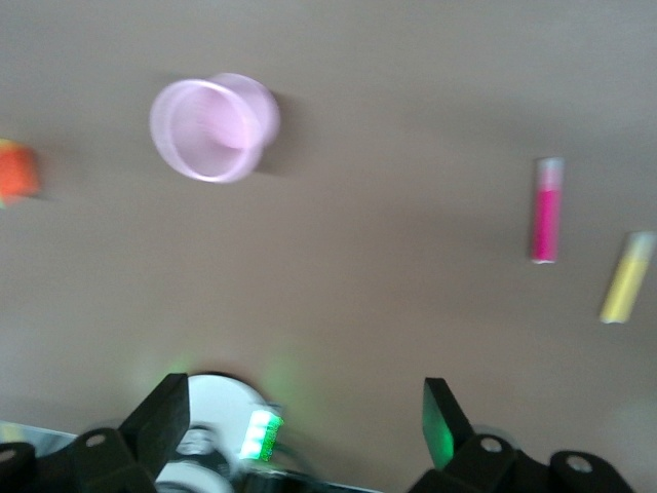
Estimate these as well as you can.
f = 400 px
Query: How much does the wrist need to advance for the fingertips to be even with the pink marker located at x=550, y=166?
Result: 285 mm
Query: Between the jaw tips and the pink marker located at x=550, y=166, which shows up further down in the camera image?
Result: the jaw tips
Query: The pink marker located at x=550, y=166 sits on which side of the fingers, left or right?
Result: right
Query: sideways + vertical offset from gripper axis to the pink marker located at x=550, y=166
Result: 252 mm to the right, 131 mm up
